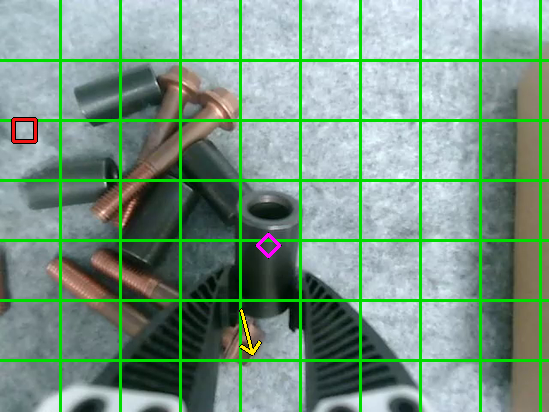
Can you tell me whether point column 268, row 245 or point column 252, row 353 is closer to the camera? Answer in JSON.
{"answer": "point column 268, row 245"}
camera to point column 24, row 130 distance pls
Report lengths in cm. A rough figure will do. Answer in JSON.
{"answer_cm": 17}
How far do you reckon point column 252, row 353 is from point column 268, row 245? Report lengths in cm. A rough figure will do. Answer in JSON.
{"answer_cm": 5}
